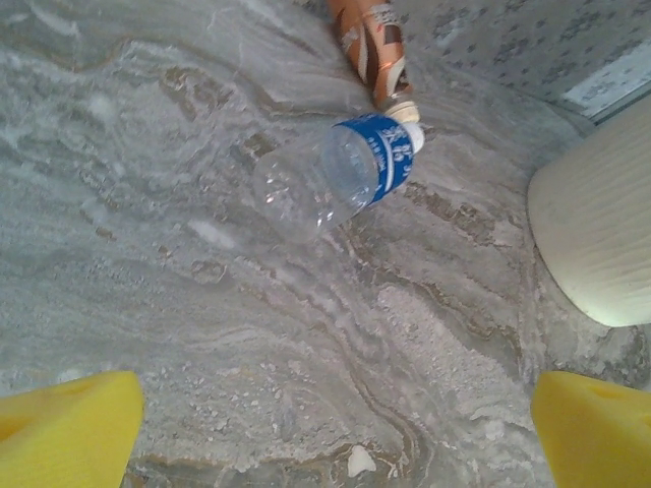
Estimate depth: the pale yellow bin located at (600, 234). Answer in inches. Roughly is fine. 16 in
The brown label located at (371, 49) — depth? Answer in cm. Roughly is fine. 37 cm
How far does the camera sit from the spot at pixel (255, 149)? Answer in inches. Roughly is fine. 12 in
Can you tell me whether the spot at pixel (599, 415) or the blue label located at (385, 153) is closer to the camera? The spot at pixel (599, 415)
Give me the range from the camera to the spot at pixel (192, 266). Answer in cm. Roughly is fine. 25 cm
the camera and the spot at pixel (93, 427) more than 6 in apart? No
